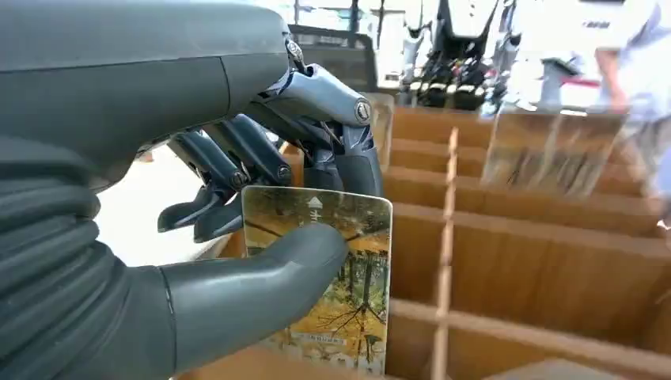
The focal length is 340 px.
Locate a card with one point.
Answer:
(336, 278)

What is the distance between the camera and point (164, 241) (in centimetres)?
26.3

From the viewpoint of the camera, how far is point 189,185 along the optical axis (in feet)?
1.369
